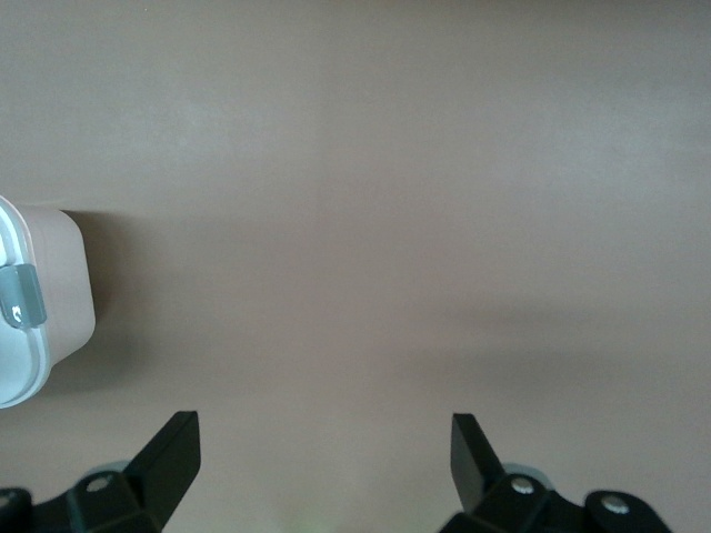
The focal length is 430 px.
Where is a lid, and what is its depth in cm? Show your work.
Position in the image: (23, 315)
Edges: (24, 222), (24, 399)
Apparent size = 399 - 222 = 177 px
Actual size ≈ 19.0 cm
Distance = focal length × actual size / apparent size = 430 × 19.0 / 177 = 46.2 cm
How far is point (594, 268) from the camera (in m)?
0.592
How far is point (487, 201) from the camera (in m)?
0.576
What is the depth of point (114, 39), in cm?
53.7
